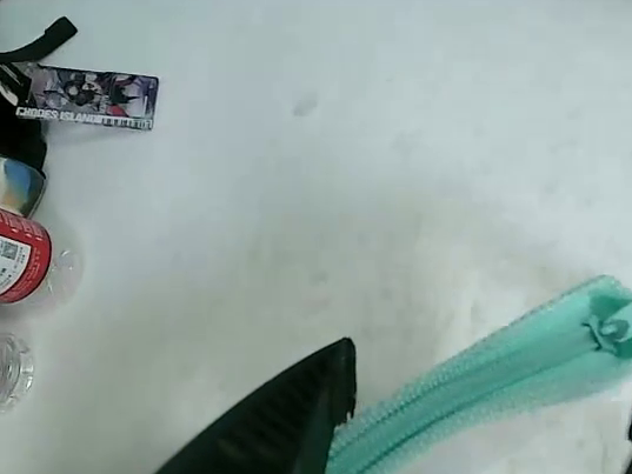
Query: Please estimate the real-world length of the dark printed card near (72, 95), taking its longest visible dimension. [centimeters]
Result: 10.1 cm
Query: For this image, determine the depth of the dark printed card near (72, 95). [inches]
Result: 17.7 in
